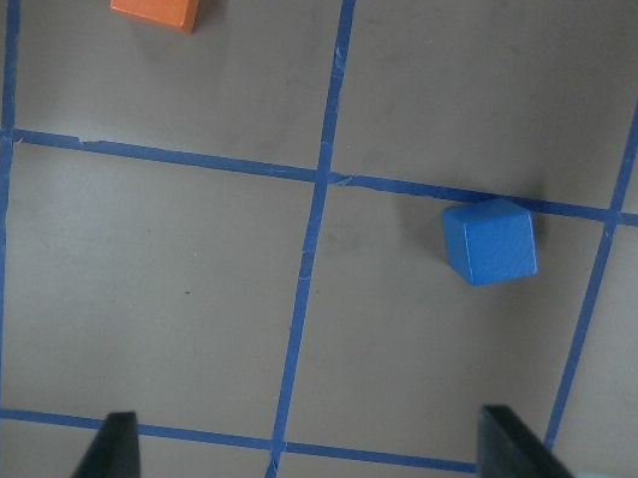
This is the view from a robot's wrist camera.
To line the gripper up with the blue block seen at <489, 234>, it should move 15 centimetres right and 2 centimetres up.
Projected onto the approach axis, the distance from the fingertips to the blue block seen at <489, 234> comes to 24 centimetres.
